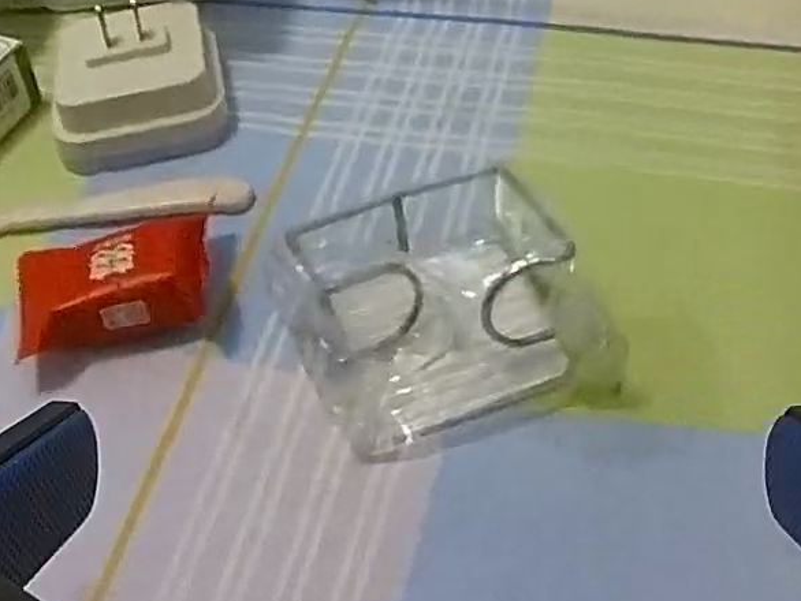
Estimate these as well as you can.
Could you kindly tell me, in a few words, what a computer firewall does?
Filters network traffic for security
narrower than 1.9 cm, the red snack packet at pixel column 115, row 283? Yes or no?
no
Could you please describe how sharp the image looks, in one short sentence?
The image is rather soft and slightly blurry, with little fine detail.
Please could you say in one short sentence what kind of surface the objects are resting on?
They are resting on a patterned surface with blue, green and pale patches, white stripes and a yellow line.
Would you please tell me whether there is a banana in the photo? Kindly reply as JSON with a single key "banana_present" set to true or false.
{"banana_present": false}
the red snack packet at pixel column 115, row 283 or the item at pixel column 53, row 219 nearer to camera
the red snack packet
